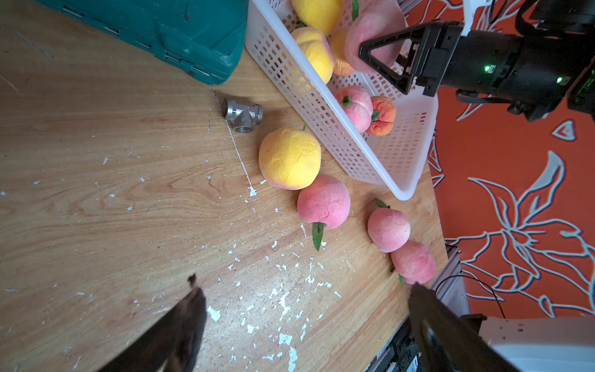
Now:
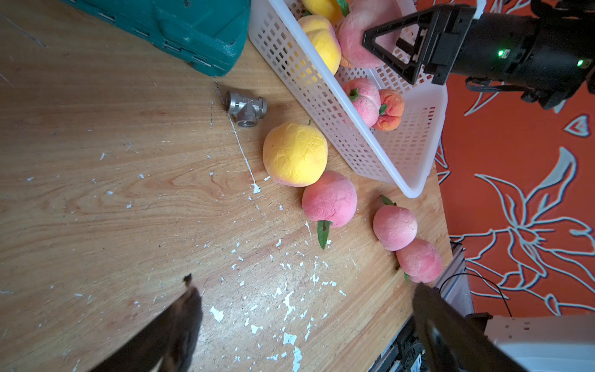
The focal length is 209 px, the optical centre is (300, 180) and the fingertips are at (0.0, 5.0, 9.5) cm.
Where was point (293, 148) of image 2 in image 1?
[287, 153]
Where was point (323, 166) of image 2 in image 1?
[316, 170]
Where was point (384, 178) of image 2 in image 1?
[377, 182]
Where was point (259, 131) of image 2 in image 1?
[256, 136]
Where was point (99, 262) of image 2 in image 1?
[101, 262]
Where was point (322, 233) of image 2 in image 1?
[316, 235]
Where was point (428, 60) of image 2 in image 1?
[420, 73]
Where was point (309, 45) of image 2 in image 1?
[302, 55]
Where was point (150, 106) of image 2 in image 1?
[151, 113]
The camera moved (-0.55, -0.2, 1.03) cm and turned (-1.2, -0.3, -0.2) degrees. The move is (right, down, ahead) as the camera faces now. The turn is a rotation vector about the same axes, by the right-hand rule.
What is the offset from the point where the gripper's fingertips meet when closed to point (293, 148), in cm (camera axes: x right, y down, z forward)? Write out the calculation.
Same point in image 1: (287, 153)
Lens distortion: small
Without the rotation = (287, 153) rotated by (1.2, 0.3, 0.2) degrees = (288, 149)
Disparity in x = 288 - 293 = -5 px, too small to triangulate
Depth: about 22.6 cm
Right of the camera: about -0.8 cm
Down from the camera: about -3.2 cm
From the fingertips = (right, down, depth) - fingertips = (-0.8, -3.2, 22.6) - (0.0, 5.0, 9.5) = (-0.8, -8.2, 13.1) cm
Between the fingers? no
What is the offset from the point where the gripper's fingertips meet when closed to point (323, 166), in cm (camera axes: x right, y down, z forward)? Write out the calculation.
Same point in image 1: (316, 170)
Lens distortion: small
Without the rotation = (316, 170) rotated by (1.2, 0.3, 0.2) degrees = (317, 166)
Disparity in x = 317 - 323 = -6 px, too small to triangulate
Depth: about 24.9 cm
Right of the camera: about 2.7 cm
Down from the camera: about -1.5 cm
From the fingertips = (right, down, depth) - fingertips = (2.7, -1.5, 24.9) - (0.0, 5.0, 9.5) = (2.7, -6.5, 15.4) cm
Between the fingers? no
